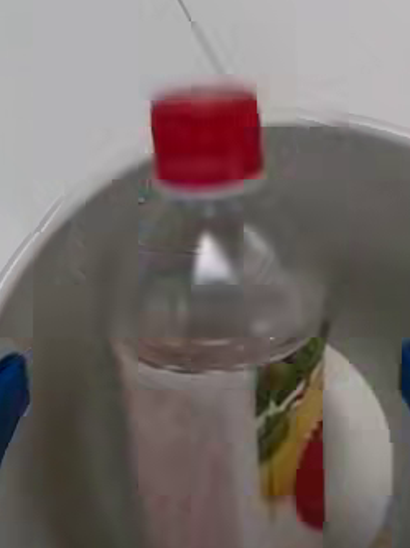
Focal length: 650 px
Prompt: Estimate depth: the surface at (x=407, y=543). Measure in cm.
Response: 33.3 cm

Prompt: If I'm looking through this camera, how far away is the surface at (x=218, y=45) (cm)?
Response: 49.0 cm

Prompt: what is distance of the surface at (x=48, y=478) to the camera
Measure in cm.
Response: 24.0 cm

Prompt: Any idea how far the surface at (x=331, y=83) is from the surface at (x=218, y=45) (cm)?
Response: 9.3 cm

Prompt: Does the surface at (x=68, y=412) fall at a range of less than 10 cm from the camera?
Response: no

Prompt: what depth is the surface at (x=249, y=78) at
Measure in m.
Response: 0.480 m

